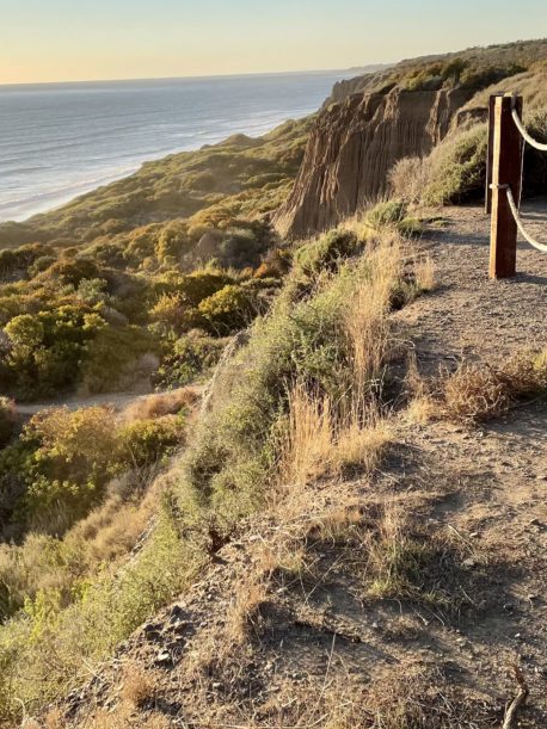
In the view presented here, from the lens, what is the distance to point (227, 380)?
749 cm

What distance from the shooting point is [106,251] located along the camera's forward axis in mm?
28899

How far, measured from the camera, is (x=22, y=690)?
3561mm

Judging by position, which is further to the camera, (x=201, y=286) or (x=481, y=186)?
(x=201, y=286)

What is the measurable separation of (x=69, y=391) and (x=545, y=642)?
42.5ft

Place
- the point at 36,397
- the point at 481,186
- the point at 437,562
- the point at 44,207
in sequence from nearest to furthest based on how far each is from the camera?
the point at 437,562 < the point at 481,186 < the point at 36,397 < the point at 44,207

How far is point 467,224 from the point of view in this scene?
10078 mm

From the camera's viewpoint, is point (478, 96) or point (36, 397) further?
point (478, 96)

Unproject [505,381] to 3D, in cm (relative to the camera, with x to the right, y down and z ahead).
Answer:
(153, 11, 493)

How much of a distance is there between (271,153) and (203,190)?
966cm

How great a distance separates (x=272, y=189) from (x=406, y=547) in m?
38.7

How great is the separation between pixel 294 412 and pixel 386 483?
3.60 feet

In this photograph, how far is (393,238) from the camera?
365 inches

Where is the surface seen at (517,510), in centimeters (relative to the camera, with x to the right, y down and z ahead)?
(123, 74, 378)

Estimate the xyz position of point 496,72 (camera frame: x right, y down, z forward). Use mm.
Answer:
(7749, -10274, 25786)

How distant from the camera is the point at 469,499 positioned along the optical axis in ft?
12.8

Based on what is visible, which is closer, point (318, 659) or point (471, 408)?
point (318, 659)

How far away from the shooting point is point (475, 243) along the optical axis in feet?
29.4

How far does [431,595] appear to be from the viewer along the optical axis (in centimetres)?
328

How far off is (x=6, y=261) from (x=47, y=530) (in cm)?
2045

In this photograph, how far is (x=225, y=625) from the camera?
3.36 meters

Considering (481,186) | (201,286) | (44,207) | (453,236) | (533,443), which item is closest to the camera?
(533,443)

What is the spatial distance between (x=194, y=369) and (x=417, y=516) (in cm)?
1076
